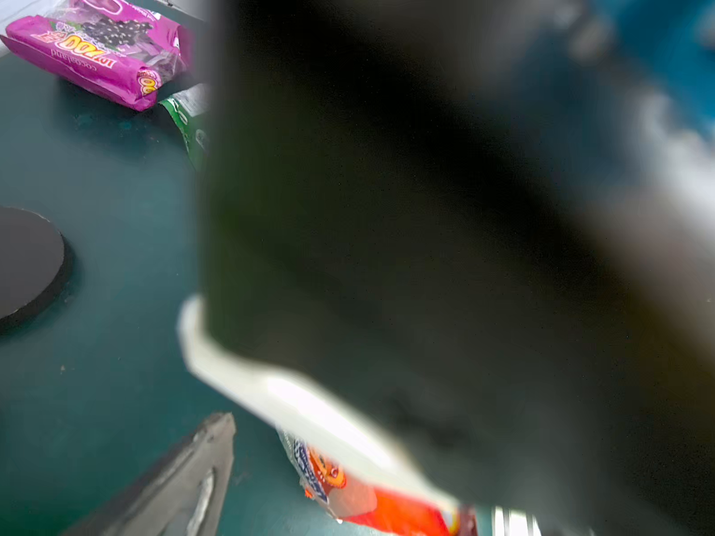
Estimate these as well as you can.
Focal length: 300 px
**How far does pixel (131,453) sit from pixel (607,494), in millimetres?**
It's about 329 mm.

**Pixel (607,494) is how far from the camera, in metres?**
0.059 m, roughly.

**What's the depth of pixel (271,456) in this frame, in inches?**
It's 11.3 in away.

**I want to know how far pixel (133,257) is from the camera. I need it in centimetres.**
The camera is 33.6 cm from pixel (133,257).

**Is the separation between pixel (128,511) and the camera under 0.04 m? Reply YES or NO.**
NO

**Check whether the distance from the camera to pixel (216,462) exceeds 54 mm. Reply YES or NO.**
YES

